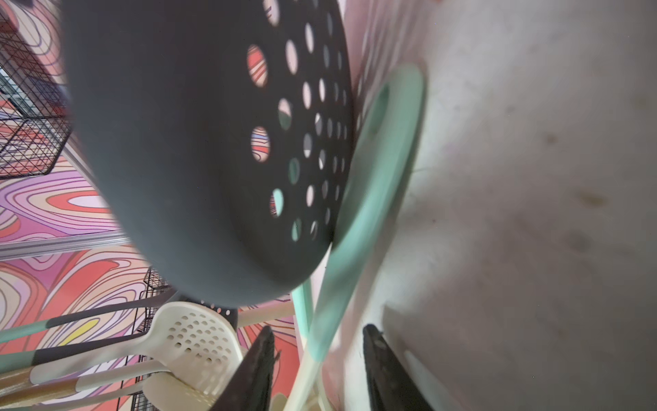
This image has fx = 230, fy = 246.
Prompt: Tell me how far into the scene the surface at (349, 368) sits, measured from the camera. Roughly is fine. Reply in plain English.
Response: It's about 17 centimeters away.

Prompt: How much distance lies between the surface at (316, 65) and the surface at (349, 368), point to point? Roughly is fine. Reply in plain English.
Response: approx 18 centimeters

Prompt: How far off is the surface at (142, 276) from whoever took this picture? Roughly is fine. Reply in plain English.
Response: That's 72 centimeters.

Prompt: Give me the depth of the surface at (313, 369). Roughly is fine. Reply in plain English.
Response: Looks like 12 centimeters.

